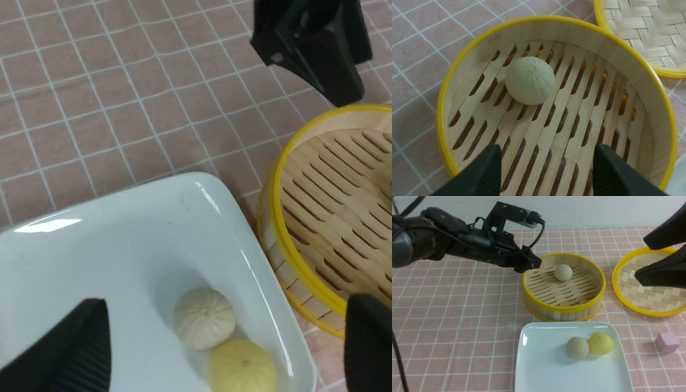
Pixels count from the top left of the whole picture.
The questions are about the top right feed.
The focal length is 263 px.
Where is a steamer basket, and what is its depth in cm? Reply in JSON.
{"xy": [554, 29], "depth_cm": 28.6}
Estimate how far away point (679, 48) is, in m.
0.364
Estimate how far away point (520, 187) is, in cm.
22.6
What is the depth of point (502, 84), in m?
0.270
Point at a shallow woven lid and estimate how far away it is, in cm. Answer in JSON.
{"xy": [664, 23], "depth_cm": 37.5}
